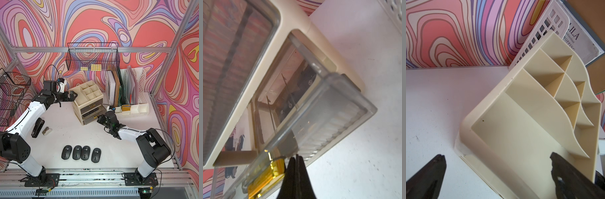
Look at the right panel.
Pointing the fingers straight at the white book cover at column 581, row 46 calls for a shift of 20.2 cm to the right and 7.1 cm up.
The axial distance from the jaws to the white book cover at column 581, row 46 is 22.3 cm.
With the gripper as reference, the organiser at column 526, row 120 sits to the right.
